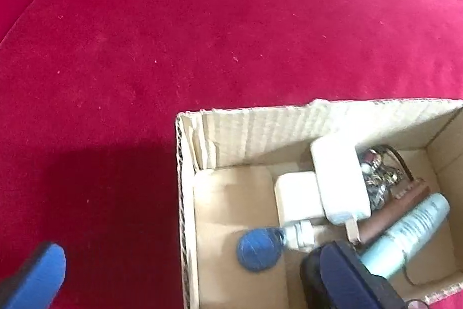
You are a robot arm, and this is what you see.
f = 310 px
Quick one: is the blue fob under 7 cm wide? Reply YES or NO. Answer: YES
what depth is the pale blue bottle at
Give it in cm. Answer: 16.1 cm
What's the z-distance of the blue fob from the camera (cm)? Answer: 18.7 cm
